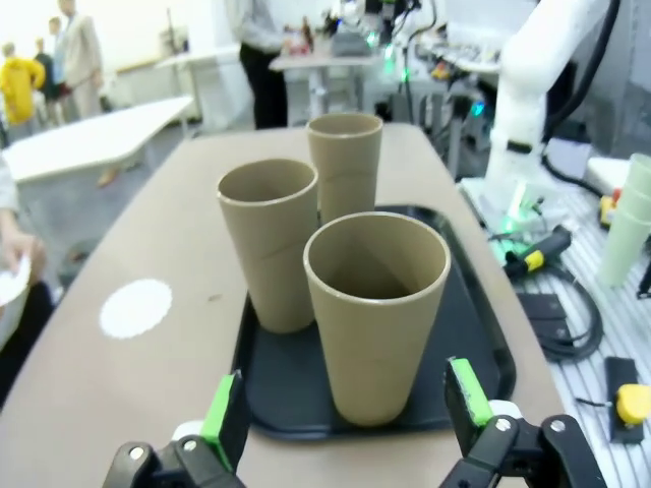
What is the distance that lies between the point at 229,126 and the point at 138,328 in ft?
12.260

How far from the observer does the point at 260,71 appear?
6.934 feet

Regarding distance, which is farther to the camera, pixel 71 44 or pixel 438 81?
pixel 71 44

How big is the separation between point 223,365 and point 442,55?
243.2 centimetres

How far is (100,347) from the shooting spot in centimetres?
36.5

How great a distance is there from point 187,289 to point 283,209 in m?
0.228

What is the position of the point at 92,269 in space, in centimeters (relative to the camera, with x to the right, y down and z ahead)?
(-34.9, 2.9, 48.2)

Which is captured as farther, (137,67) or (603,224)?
(137,67)

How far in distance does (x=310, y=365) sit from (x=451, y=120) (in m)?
2.011

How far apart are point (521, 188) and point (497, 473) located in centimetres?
76.2

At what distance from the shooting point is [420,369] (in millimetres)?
331

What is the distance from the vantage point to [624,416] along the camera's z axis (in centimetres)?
35.0

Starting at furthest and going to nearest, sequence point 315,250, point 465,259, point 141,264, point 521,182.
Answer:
point 521,182 > point 141,264 > point 465,259 > point 315,250

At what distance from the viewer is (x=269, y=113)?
2.299 metres

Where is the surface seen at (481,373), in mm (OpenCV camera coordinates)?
(149, 117, 317)

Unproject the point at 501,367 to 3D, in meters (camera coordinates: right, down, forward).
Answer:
(0.169, 0.112, 0.314)

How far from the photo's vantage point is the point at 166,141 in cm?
361.7

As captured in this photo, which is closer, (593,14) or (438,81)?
(593,14)

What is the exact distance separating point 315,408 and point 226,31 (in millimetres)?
3928

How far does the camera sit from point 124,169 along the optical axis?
3138 millimetres

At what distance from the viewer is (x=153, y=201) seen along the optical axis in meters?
0.634

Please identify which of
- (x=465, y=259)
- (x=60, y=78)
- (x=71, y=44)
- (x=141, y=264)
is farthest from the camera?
(x=60, y=78)

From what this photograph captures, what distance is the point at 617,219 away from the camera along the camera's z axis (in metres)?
0.527
